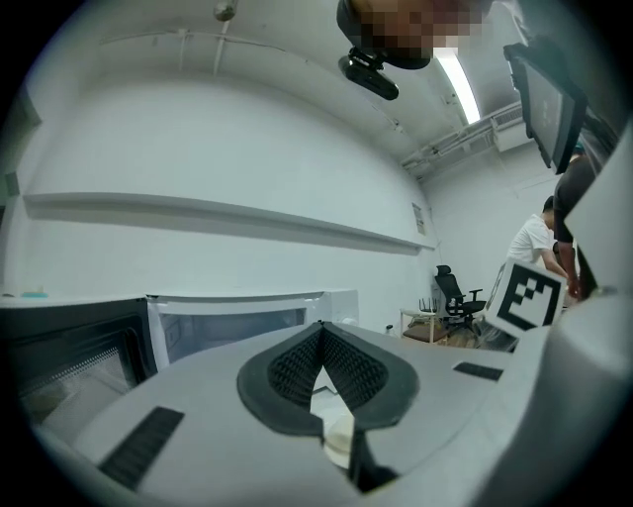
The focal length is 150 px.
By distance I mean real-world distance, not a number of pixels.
* **point-to-point distance the spot at pixel (322, 305)–the spot at pixel (446, 209):** 3.41 m.
* **depth order the spot at pixel (418, 242) vs the spot at pixel (260, 315) - farther:** The spot at pixel (418, 242).
* **the spot at pixel (322, 305) vs the spot at pixel (452, 236) nearer camera:** The spot at pixel (322, 305).
* **the spot at pixel (329, 222) z-depth:** 1.19 m.
* **greater camera distance (the spot at pixel (446, 209), the spot at pixel (405, 234)):** The spot at pixel (446, 209).
